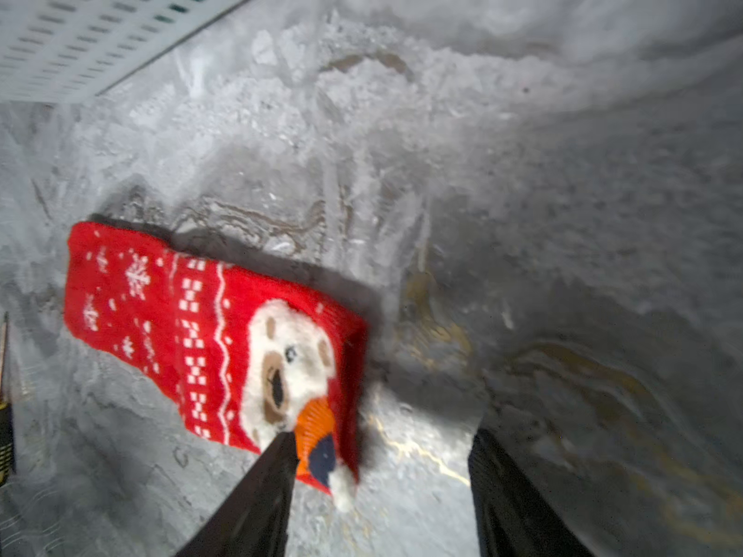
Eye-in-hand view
Question: How far should you strafe to line up with the white basket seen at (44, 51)? Reply in plain English.
Answer: The horizontal offset in the image from the tool tip to the white basket is 6.2 inches to the left.

Question: vertical offset, wrist-cam image, gripper line to the red sock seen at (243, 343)
Reply in plain English.
Answer: From the hand camera's perspective, the red sock is offset from the gripper centerline by 0.2 inches up.

Question: What forward distance along the gripper's pointing direction separates the fingertips from the white basket? Reply in plain English.
Answer: The white basket lies ahead of the gripper tips, along the gripper axis, by 4.1 inches.

Question: Up-down offset from the TCP line to the white basket, per the wrist camera? Reply in plain English.
Answer: In the gripper frame, the vertical correction needed to align with the white basket is 4.3 inches up.

Question: What's the approach-axis offset to the red sock from the fingertips? Reply in plain English.
Answer: The forward offset of the red sock from the gripper's fingertips along the gripper's pointing direction is 1.6 inches.

Question: What lateral offset separates the red sock from the gripper's fingertips? Reply in plain English.
Answer: Taken left-right from the claw, the red sock is located 2.4 inches to the left.

